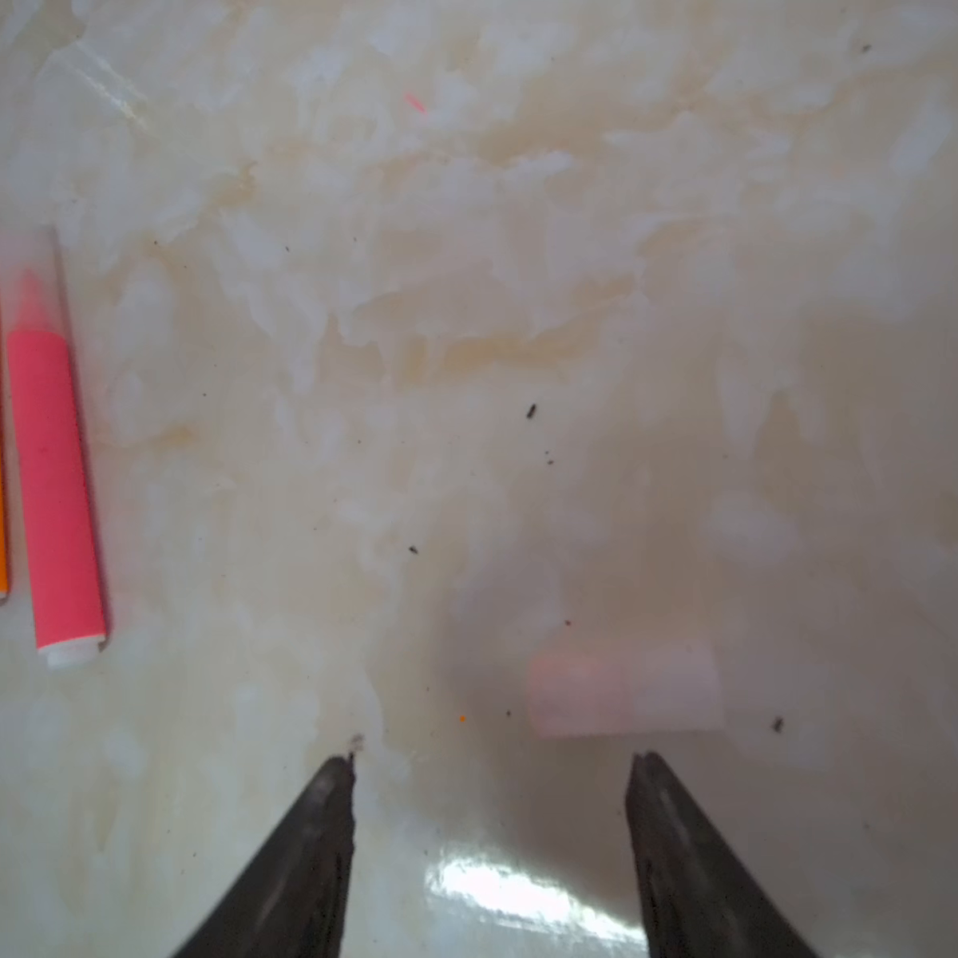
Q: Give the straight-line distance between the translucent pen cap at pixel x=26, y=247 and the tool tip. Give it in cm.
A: 22.7 cm
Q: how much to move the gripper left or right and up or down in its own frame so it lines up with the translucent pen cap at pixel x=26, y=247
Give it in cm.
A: left 16.0 cm and up 7.2 cm
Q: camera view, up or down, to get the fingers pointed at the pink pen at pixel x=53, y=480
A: up
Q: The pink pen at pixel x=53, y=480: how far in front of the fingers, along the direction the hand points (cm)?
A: 8.2 cm
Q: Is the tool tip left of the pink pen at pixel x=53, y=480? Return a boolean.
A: false
